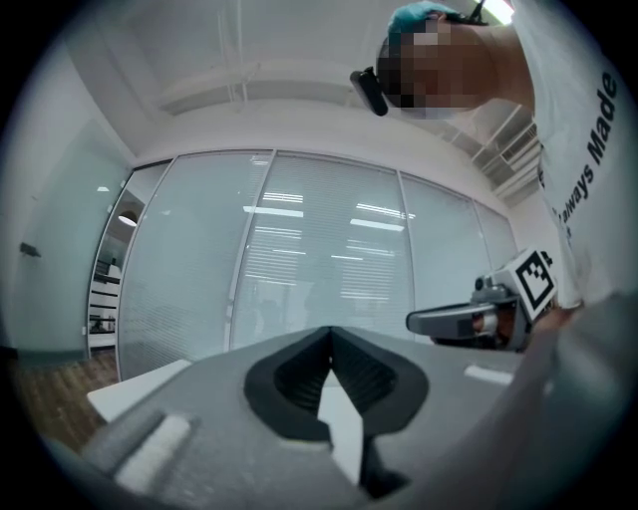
Operator: Tell me if the spot at pixel (x=414, y=268) is nearer to the camera than 50 centimetres.
[A] No
[B] Yes
Robot: A
Operator: Of the spot at pixel (x=416, y=176) and the spot at pixel (x=240, y=164), which sits deeper in the scene?
[A] the spot at pixel (x=240, y=164)
[B] the spot at pixel (x=416, y=176)
Robot: B
Operator: Which is more close to camera, the spot at pixel (x=421, y=200) or the spot at pixel (x=396, y=244)?
[A] the spot at pixel (x=421, y=200)
[B] the spot at pixel (x=396, y=244)
Robot: B
Operator: If I'm looking through this camera, how far away is the spot at pixel (x=197, y=166)?
[A] 220.4 centimetres
[B] 100.8 centimetres
Robot: B
Operator: the spot at pixel (x=279, y=163) further than 50 centimetres from cam
[A] No
[B] Yes
Robot: B
Operator: Can you estimate how far the spot at pixel (x=414, y=268) is from the spot at pixel (x=279, y=163)?
[A] 69.2 centimetres
[B] 130.1 centimetres
Robot: B
